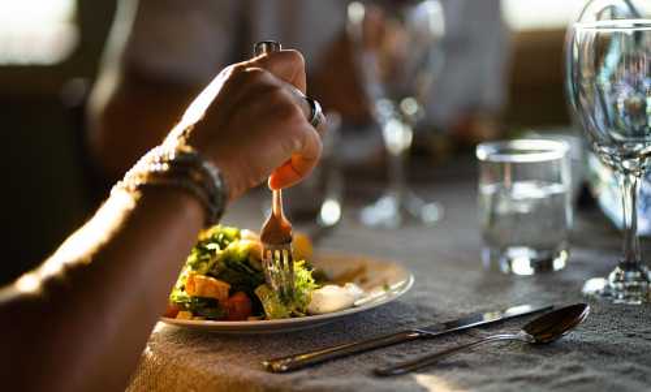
Looking at the picture, what's the actual width of the glass tumbler? My estimate is 7.6 cm.
Looking at this photo, what's the depth of the fork? The camera is 101.0 cm from the fork.
How far is the food on plate seen at column 245, row 285 from me, looking through this camera? Around 103.0 cm.
Determine the length of the fork. It comes to about 17.8 cm.
Please identify which of the spoon and the glass tumbler is nearest the camera. The spoon, it seems.
